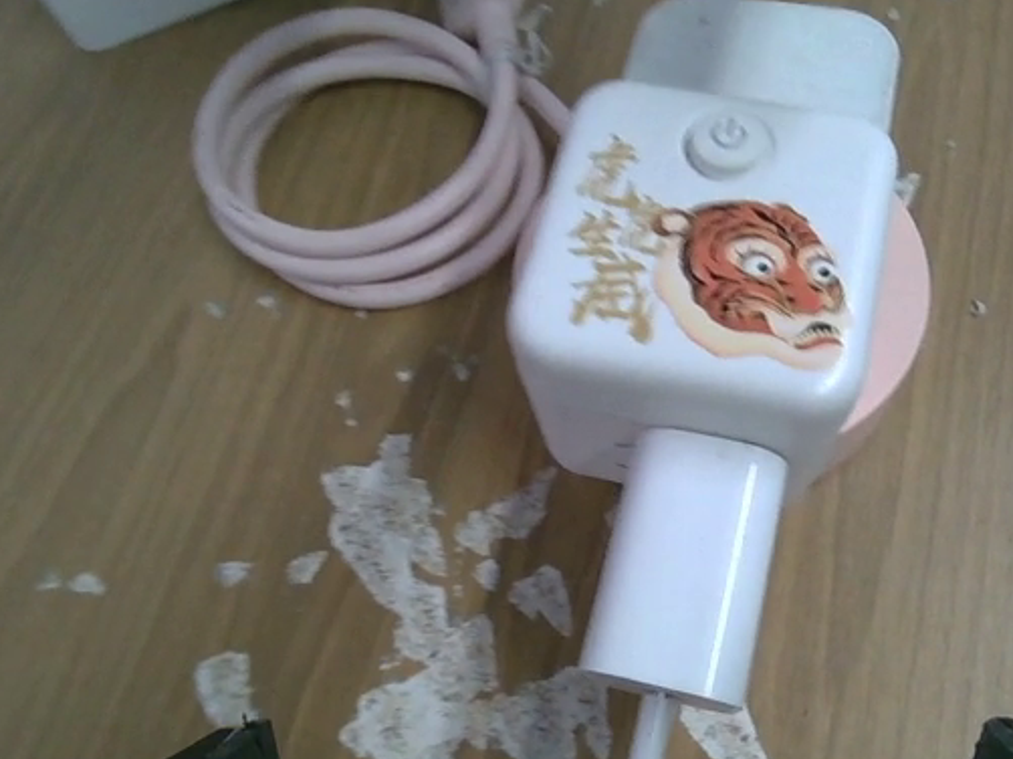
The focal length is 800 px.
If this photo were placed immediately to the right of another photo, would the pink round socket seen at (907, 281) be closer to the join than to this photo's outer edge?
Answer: no
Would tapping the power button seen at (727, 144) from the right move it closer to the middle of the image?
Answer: yes
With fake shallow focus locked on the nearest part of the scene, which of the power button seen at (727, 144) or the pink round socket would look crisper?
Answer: the power button
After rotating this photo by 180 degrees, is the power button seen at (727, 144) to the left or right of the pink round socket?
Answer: right
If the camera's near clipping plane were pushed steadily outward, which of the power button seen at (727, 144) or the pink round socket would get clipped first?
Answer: the power button
